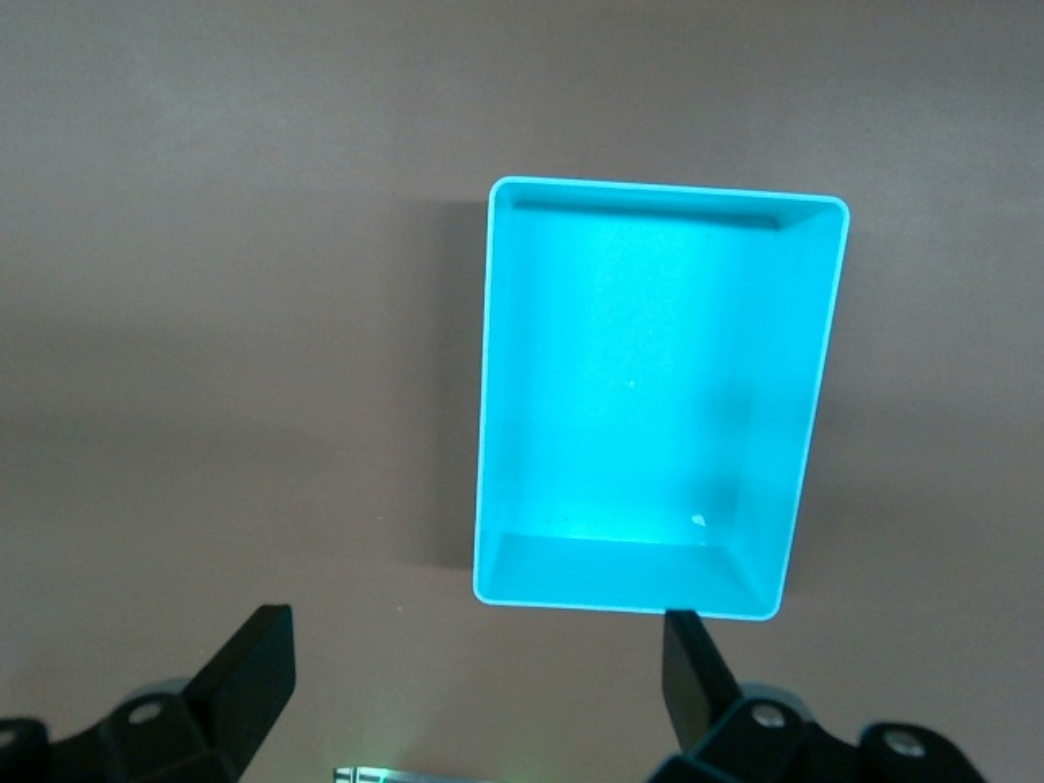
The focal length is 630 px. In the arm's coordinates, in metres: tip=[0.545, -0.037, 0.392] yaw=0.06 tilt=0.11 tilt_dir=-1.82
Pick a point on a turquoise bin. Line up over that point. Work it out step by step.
Turquoise bin: at (658, 314)
Spot straight below the gripper: (524, 361)
Error right in the picture ≈ 0.115 m
Error up in the picture ≈ 0.040 m
Picture right, in the arm's axes = (cos(yaw), sin(yaw)) = (cos(0.06), sin(0.06)) = (0.998, 0.060)
Picture up, in the arm's axes = (-sin(yaw), cos(yaw)) = (-0.060, 0.998)
Move = error right × picture right + error up × picture up = 0.115 × (0.998, 0.060) + 0.040 × (-0.060, 0.998) = (0.112, 0.047) m
Target = tip + move = (0.545, -0.037) + (0.112, 0.047) = (0.657, 0.010) m
Length of the move = √(0.112² + 0.047²) = 0.121 m
Lined up before moving (within 0.02 m)? 0.121 ≥ 0.02, so no
